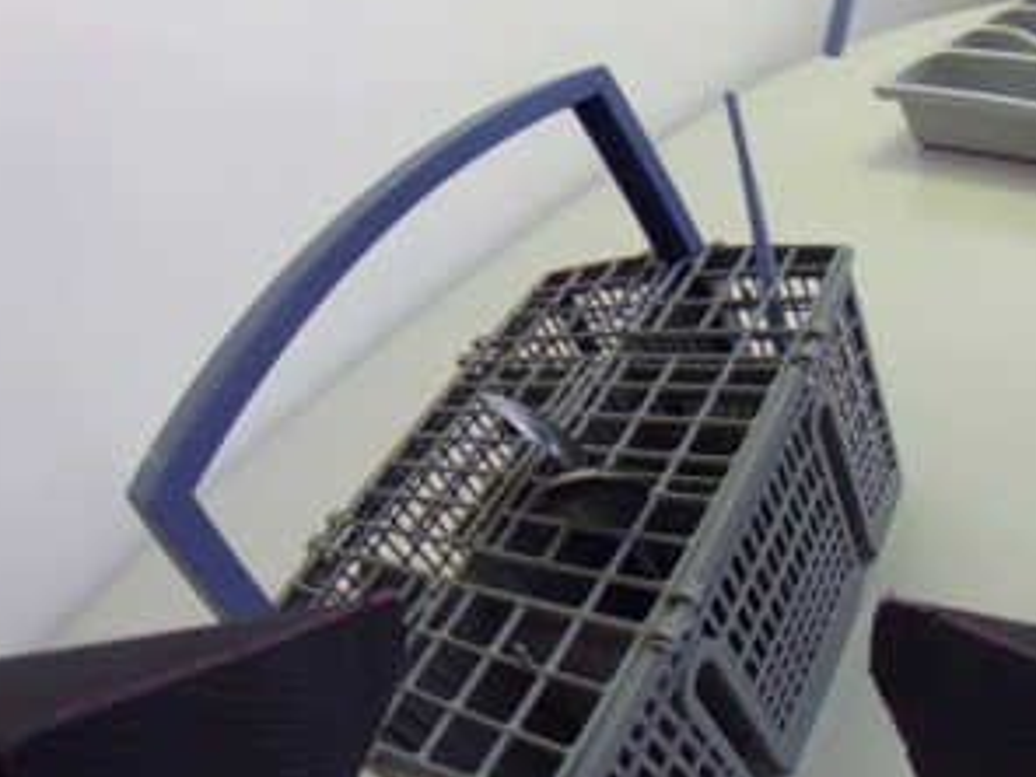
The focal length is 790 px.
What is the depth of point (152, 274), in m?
0.562
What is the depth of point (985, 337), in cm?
38.5
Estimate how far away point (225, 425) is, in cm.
15.8
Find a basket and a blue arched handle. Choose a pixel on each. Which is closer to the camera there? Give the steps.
Basket: at (621, 645), depth ≈ 18.5 cm
Blue arched handle: at (162, 491), depth ≈ 14.6 cm
Comparison: 14.6 < 18.5
Closer: blue arched handle
